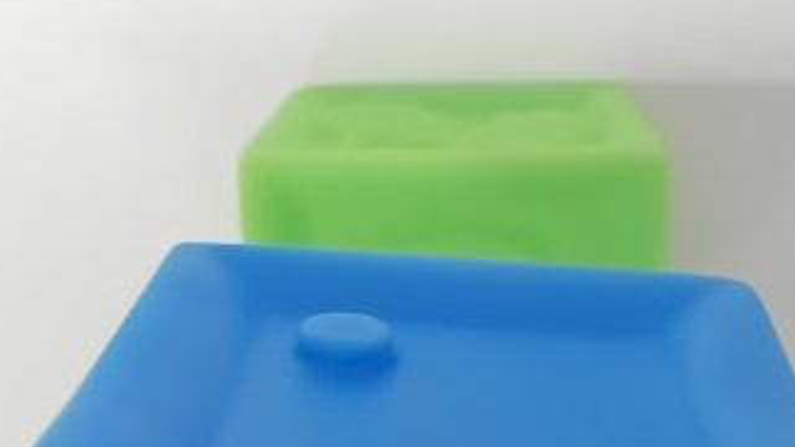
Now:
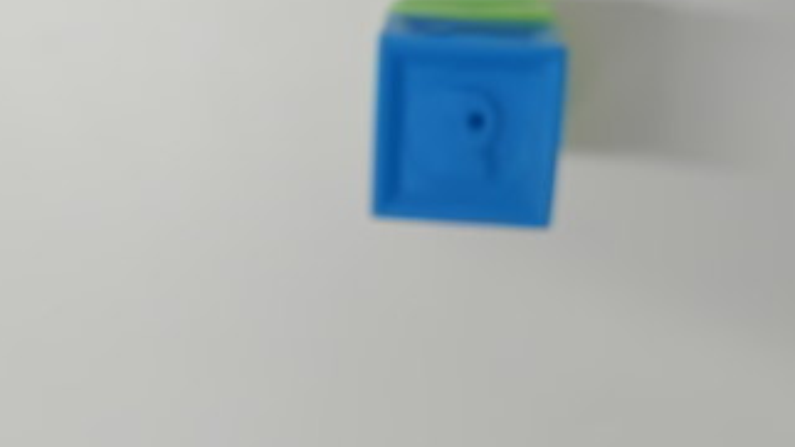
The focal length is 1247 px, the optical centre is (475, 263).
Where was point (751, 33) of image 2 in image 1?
out of view
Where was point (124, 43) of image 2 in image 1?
out of view
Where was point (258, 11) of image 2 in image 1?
out of view
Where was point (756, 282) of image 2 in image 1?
out of view
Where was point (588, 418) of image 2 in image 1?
out of view
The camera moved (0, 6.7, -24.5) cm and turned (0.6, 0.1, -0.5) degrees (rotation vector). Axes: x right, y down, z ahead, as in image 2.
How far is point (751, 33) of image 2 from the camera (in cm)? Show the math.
In image 1: out of view, so can't triangulate
Depth ≈ 44.9 cm
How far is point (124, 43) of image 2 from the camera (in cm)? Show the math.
In image 1: out of view, so can't triangulate
Depth ≈ 45.3 cm
